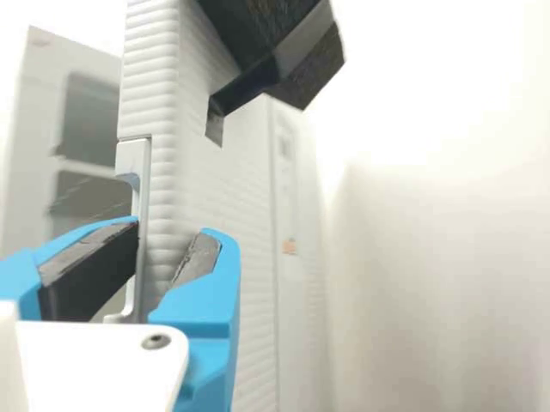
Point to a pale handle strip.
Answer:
(132,158)

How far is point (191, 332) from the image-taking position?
0.076m

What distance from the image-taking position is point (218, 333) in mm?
76
